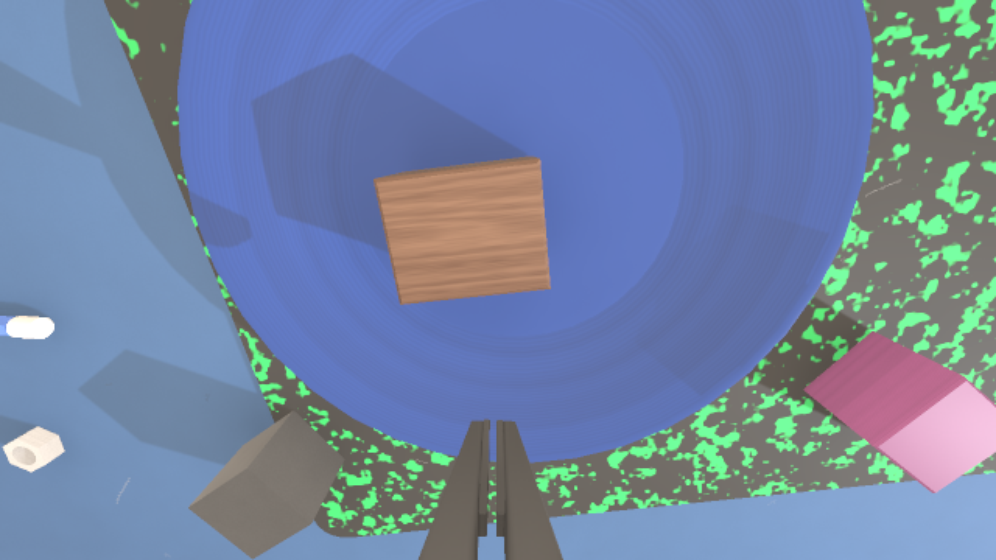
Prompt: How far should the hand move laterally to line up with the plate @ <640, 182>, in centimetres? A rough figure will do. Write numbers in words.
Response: Five centimetres right.

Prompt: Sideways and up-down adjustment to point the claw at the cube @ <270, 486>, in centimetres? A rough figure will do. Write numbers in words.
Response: Eight centimetres left, five centimetres down.

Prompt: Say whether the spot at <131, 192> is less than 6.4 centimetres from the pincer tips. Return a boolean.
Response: False

